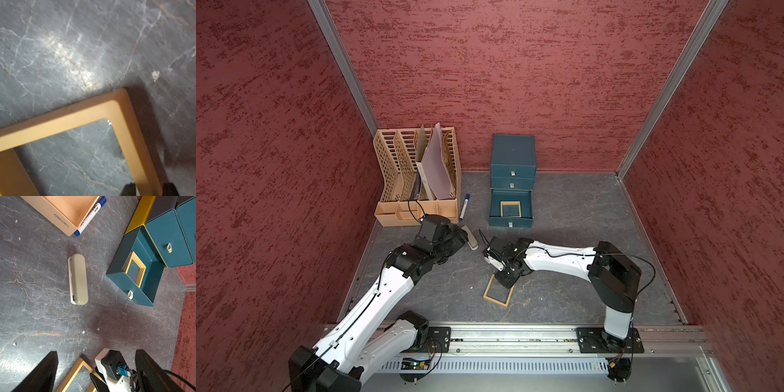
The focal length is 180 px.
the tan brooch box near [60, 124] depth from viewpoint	9.1 centimetres
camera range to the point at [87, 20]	9.2 centimetres
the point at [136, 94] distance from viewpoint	9.5 centimetres
